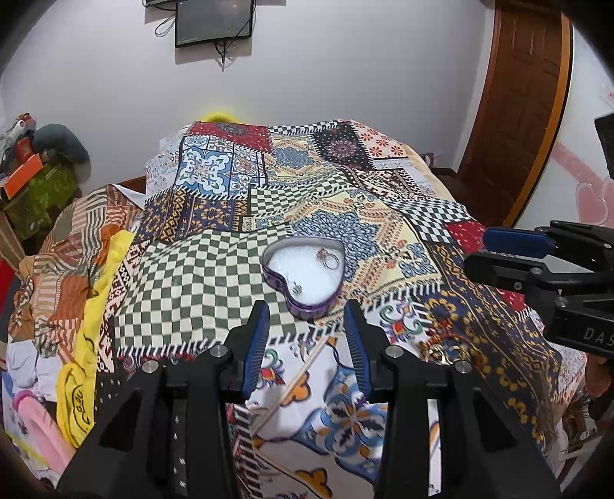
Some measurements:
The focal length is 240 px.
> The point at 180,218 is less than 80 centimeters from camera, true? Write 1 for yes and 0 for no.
1
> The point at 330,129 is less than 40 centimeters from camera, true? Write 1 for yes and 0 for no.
0
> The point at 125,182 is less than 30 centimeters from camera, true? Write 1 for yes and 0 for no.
0
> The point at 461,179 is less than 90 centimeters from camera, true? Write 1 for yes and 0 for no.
0
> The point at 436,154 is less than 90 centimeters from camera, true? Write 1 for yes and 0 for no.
0
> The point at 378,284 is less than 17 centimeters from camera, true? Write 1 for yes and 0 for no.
0
